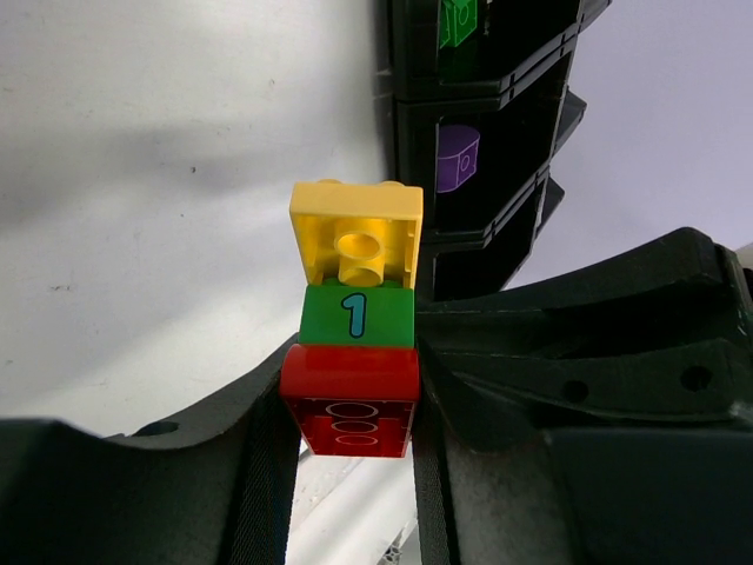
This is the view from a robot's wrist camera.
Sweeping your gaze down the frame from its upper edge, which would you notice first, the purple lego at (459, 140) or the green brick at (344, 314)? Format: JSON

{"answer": "the purple lego"}

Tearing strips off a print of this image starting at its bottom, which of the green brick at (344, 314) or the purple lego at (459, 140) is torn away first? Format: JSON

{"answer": "the green brick"}

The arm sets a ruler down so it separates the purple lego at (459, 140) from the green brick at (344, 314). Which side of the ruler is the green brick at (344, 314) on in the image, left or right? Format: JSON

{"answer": "left"}

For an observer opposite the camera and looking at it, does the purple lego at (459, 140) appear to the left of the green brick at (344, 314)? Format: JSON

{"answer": "yes"}

